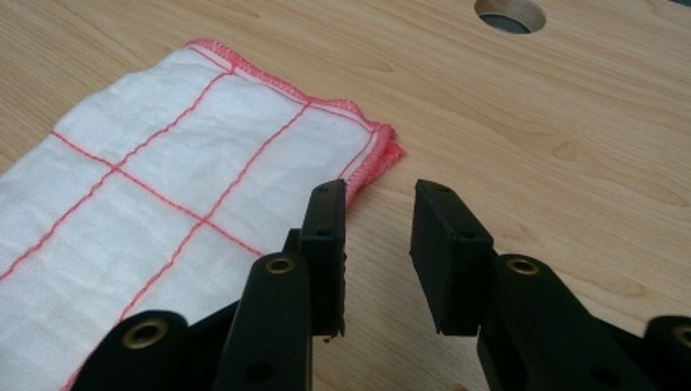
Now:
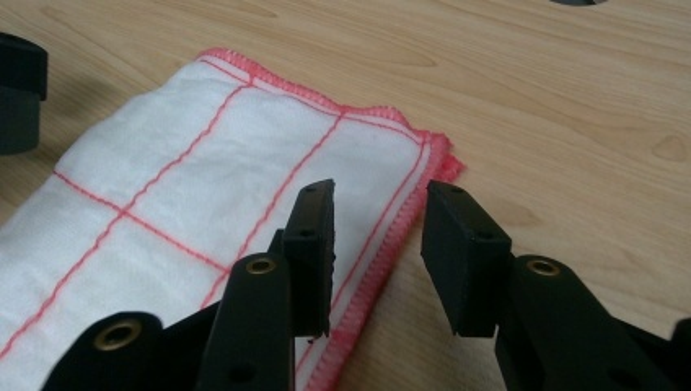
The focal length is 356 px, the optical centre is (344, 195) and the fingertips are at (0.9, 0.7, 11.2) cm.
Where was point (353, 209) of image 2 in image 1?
[310, 177]
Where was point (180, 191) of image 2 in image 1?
[166, 154]
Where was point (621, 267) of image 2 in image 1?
[515, 236]
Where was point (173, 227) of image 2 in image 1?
[159, 183]
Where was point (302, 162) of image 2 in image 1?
[271, 138]
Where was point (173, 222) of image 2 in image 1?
[159, 179]
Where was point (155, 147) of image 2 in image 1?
[145, 117]
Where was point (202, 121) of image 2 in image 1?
[188, 99]
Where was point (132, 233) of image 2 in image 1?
[123, 186]
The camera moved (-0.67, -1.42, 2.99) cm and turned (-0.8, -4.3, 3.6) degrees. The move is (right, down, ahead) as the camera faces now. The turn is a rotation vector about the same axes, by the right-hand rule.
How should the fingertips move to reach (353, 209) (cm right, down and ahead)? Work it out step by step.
Match in image 1: (310, 177)
Lens distortion: small
Without the rotation = (310, 177) rotated by (0.8, 4.3, -3.6) degrees = (336, 173)
Parallax in y = 173 - 209 = -36 px
Pixels from centre = 173 - 195 = -22 px
Depth = (focal length · move down - pixels from centre · move ahead) / parallax = (356 · (-1.42) - (-22) · 2.99) / (-36) = (-505.52 - (-65.78)) / (-36) = -439.74 / (-36) = 12.2 cm
Right of the camera = (x - centre x) · depth / focal length = (353 - 344) · 12.2 / 356 = 0.3 cm
Down from the camera = (y - centre y) · depth / focal length = (209 - 195) · 12.2 / 356 = 0.5 cm
From the fingertips = (right, down, depth) - fingertips = (0.3, 0.5, 12.2) - (0.9, 0.7, 11.2) = (-0.6, -0.2, 1.0) cm
Between the fingers? maybe
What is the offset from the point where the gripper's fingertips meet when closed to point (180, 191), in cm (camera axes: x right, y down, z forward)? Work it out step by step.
Match in image 1: (166, 154)
Lens distortion: small
Without the rotation = (166, 154) rotated by (0.8, 4.3, -3.6) degrees = (196, 161)
Parallax in y = 161 - 191 = -30 px
Pixels from centre = 161 - 195 = -34 px
Depth = (focal length · move down - pixels from centre · move ahead) / parallax = (356 · (-1.42) - (-34) · 2.99) / (-30) = (-505.52 - (-101.66)) / (-30) = -403.86 / (-30) = 13.5 cm
Right of the camera = (x - centre x) · depth / focal length = (180 - 344) · 13.5 / 356 = -6.2 cm
Down from the camera = (y - centre y) · depth / focal length = (191 - 195) · 13.5 / 356 = -0.2 cm
From the fingertips = (right, down, depth) - fingertips = (-6.2, -0.2, 13.5) - (0.9, 0.7, 11.2) = (-7.1, -0.9, 2.3) cm
Between the fingers? no
